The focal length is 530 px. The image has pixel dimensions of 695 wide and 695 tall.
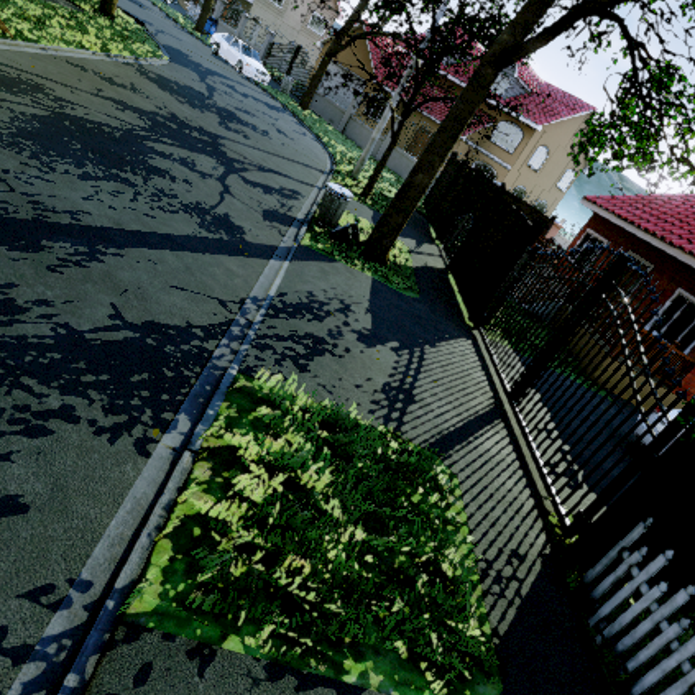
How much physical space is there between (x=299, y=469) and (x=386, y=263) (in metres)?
8.02

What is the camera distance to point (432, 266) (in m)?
14.5

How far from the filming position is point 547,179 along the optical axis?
39371 millimetres

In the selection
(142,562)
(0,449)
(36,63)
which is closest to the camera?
(142,562)

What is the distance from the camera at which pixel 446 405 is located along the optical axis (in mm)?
7496

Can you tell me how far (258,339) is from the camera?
6.68 metres

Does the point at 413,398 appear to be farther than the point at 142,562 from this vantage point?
Yes

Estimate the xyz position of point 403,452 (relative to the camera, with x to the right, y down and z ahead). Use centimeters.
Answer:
(66, 121, 595)

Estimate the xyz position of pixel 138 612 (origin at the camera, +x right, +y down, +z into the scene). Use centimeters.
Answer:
(-125, 160, 324)

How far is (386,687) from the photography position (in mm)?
3454

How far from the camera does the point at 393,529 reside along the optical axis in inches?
185

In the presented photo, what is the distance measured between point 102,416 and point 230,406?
1227 millimetres

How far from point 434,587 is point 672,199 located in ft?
67.1

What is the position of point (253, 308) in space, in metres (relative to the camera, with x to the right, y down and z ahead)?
(-1.26, -0.53, 7.37)

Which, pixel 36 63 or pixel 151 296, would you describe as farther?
pixel 36 63

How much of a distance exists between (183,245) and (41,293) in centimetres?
274

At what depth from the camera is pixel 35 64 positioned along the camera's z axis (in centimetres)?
1152

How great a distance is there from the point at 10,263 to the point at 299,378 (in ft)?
10.2

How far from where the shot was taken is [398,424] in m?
6.40

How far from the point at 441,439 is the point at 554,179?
39.2 metres

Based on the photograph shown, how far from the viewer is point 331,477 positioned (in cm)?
498

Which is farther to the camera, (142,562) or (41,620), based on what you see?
(142,562)

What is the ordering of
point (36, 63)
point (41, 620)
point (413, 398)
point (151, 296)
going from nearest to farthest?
point (41, 620) → point (151, 296) → point (413, 398) → point (36, 63)
